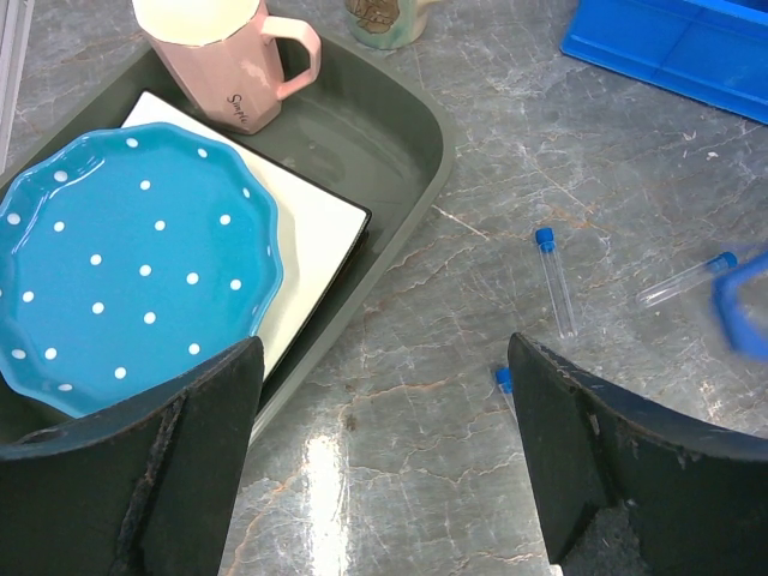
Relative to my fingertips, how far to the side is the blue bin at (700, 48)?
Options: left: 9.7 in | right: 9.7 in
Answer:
right: 9.7 in
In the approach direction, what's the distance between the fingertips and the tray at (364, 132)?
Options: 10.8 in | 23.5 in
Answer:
10.8 in
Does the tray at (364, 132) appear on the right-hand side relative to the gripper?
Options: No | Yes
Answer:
No
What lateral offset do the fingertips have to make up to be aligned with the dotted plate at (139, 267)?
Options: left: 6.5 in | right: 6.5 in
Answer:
left: 6.5 in
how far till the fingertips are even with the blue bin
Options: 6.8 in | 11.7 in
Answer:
11.7 in
